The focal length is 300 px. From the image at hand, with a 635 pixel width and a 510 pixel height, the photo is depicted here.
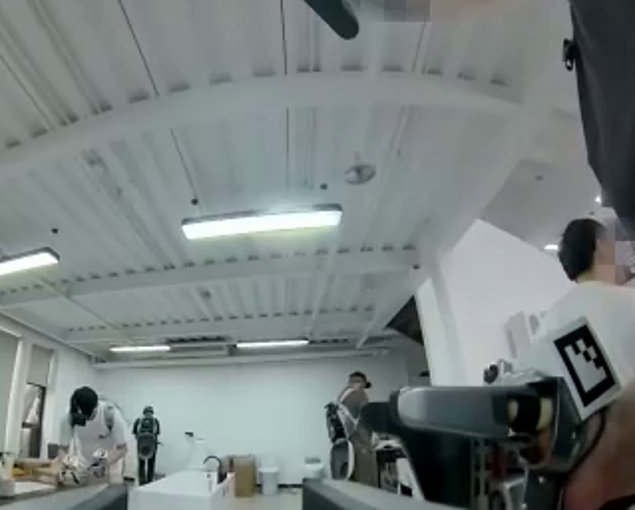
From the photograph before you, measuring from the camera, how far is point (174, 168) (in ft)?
6.606

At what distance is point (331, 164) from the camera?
2292 millimetres

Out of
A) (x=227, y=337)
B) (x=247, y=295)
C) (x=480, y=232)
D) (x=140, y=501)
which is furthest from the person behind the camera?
(x=227, y=337)

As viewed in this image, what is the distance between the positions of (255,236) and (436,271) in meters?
1.724

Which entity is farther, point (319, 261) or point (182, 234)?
point (319, 261)

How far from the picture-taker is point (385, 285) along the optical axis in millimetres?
4078

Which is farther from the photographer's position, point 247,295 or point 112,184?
point 247,295

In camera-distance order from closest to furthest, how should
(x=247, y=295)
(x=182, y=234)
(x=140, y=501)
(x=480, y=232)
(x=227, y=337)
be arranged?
(x=140, y=501) → (x=182, y=234) → (x=480, y=232) → (x=247, y=295) → (x=227, y=337)

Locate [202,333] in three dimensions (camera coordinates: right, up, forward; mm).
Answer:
(-1815, -1222, 4441)

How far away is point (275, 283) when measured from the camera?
12.200ft

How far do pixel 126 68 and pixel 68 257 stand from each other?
220.2 centimetres

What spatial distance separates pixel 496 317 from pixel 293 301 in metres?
2.479

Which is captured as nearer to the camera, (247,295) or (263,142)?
(263,142)

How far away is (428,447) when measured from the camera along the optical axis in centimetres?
21.1

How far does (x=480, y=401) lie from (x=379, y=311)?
423.5cm

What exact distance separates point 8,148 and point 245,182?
1.724m

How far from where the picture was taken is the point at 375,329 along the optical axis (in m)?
4.890

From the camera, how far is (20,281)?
2.566 m

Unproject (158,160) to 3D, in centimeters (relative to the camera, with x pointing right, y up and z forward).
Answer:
(-104.0, 71.0, 191.9)

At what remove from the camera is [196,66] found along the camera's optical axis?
150.3 cm

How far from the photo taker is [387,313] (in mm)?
4334

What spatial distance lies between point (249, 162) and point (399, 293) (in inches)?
98.71

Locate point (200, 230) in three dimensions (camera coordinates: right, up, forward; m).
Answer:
(-0.831, 0.209, 2.111)
